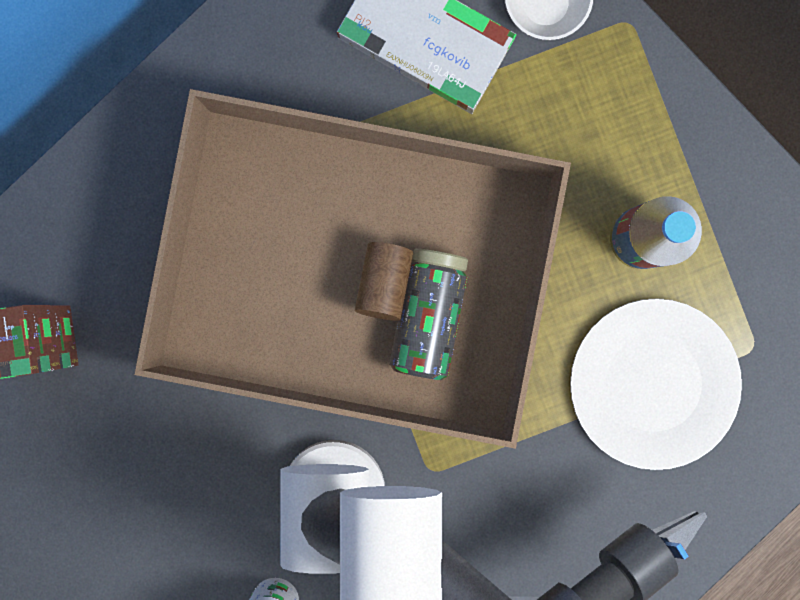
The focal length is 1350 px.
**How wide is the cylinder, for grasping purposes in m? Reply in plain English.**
About 0.05 m across.

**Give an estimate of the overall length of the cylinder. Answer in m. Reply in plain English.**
0.08 m.

